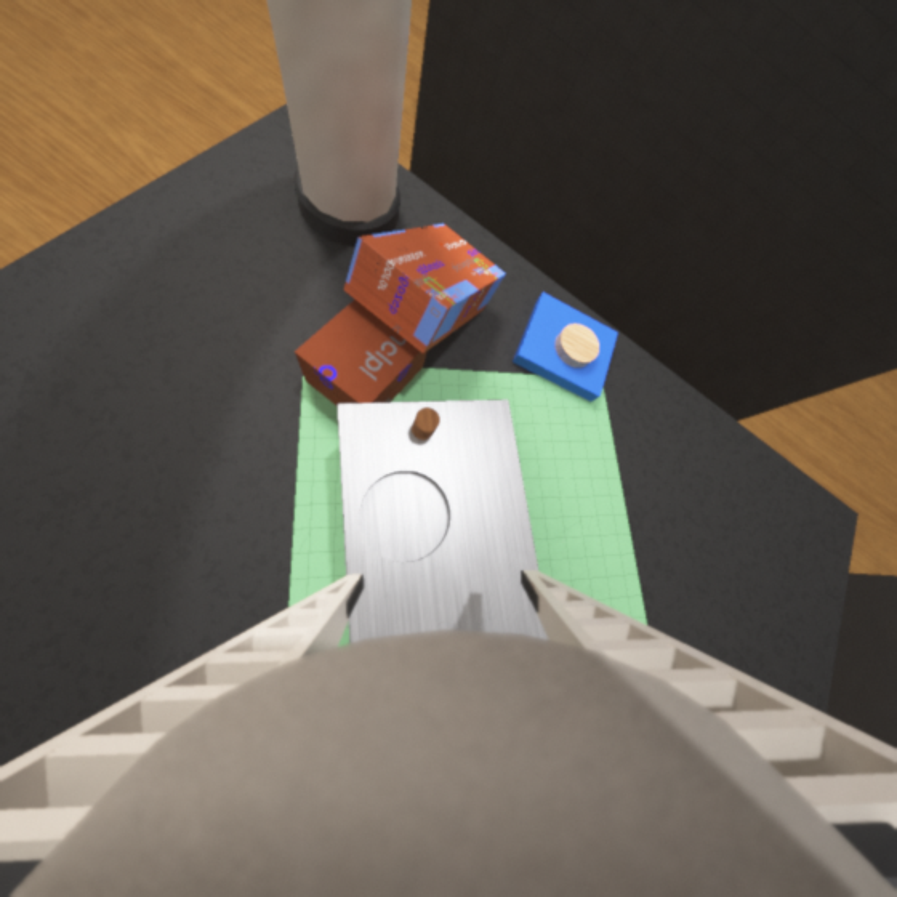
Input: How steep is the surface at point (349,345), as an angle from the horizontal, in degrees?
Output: 0
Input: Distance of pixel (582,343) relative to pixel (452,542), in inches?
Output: 8.7
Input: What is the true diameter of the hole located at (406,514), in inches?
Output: 1.9
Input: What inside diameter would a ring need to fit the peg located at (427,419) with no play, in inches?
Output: 0.6
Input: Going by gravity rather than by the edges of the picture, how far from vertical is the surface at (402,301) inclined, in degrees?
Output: 26
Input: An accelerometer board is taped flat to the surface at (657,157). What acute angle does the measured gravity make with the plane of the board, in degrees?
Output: 0
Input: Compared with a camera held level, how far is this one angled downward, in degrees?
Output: 70
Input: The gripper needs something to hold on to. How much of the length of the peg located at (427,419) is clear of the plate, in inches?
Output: 0.6
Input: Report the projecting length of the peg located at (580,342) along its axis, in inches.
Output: 0.4
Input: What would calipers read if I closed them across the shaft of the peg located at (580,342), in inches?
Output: 1.5
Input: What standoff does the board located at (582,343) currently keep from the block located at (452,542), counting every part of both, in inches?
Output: 3.1
